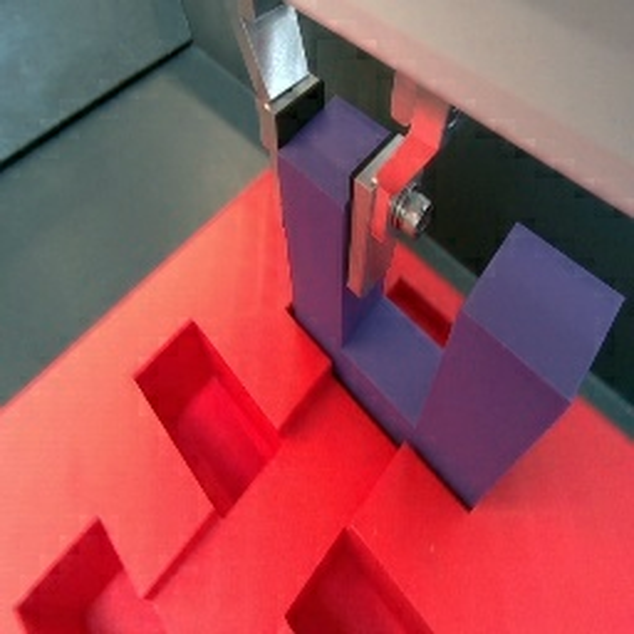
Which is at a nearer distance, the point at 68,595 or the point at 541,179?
the point at 68,595

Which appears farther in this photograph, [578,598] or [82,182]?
[82,182]

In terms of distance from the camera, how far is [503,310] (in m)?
0.103

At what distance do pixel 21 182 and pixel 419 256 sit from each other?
0.320 m

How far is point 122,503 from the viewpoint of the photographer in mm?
154

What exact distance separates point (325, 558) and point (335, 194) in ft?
0.356

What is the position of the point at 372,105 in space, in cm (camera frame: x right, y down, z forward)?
(4.4, -11.2, 27.1)

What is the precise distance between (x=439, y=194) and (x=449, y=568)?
0.179m

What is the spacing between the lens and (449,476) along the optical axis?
0.507ft

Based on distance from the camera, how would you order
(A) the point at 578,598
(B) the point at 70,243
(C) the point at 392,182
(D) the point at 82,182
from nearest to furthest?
(C) the point at 392,182 → (A) the point at 578,598 → (B) the point at 70,243 → (D) the point at 82,182

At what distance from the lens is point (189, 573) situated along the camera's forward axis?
0.151 metres

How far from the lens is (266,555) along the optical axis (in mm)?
153

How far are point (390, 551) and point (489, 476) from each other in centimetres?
4.2

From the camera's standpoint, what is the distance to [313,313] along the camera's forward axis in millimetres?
175

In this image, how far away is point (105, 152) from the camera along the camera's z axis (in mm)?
325

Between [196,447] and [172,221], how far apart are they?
0.140 metres

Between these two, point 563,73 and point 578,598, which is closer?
point 563,73

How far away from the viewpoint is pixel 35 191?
1.012ft

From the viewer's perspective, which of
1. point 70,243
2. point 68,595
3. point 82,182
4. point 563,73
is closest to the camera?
point 563,73

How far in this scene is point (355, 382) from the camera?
176mm

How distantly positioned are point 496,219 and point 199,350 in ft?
0.609

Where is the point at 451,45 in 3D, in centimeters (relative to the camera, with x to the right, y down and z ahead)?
(2.6, -3.7, 6.9)

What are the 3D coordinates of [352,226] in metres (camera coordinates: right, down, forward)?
(0.014, -0.022, 0.127)
